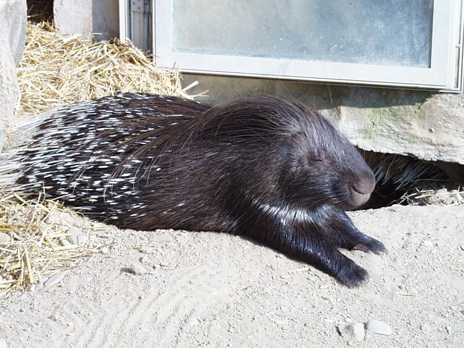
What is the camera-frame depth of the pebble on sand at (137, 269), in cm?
278.1
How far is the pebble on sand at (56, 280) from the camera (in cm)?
275.5
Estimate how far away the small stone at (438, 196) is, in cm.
427.3
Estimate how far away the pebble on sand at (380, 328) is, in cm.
246.9
